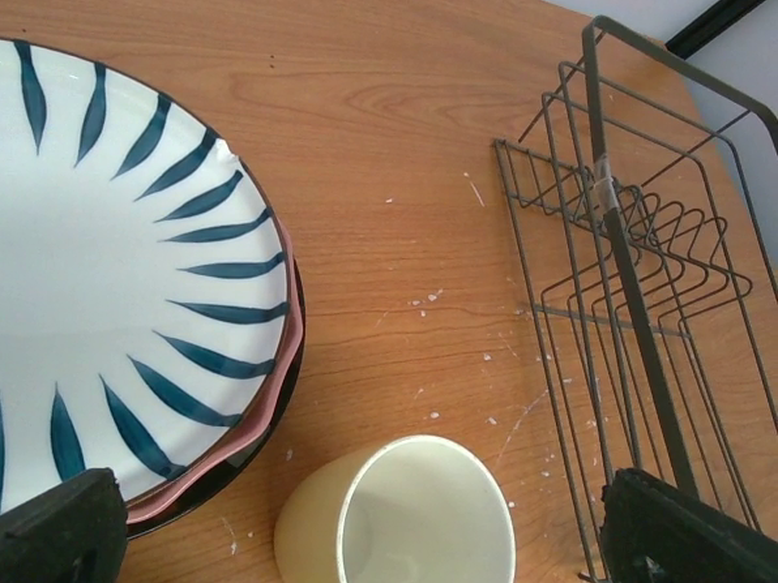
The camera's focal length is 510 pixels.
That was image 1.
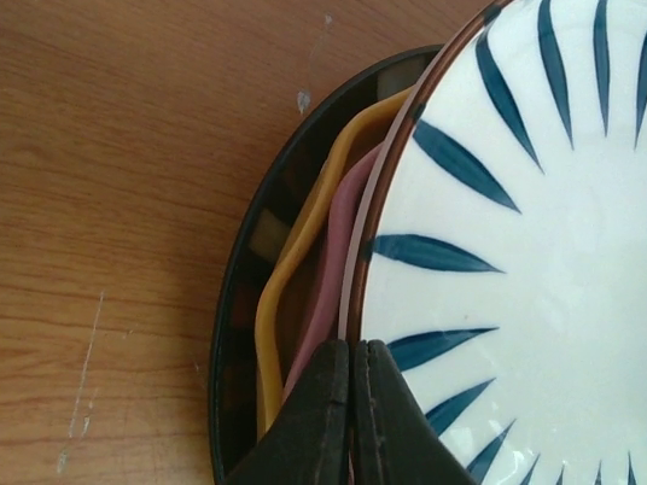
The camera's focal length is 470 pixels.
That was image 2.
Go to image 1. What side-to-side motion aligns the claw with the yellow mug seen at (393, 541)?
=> 0.7 inches right.
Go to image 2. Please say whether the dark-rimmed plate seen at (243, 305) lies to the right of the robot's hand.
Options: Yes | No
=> No
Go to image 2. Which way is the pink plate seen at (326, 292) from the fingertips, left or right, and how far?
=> 0.2 inches left.
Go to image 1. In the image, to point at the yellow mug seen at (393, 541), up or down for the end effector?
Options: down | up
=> down
